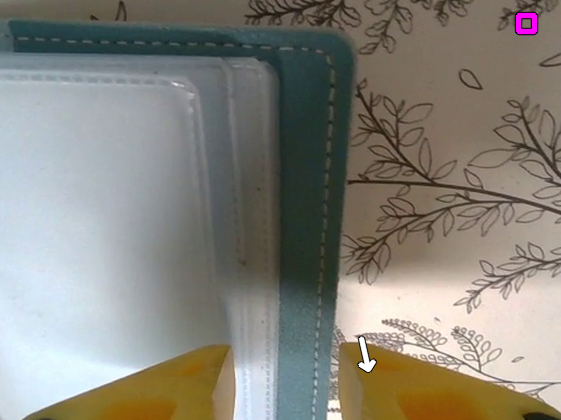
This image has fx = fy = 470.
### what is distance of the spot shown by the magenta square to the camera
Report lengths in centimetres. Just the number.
8.2

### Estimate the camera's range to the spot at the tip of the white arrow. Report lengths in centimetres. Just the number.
7.9

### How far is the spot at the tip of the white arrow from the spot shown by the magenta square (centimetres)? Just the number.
6.7

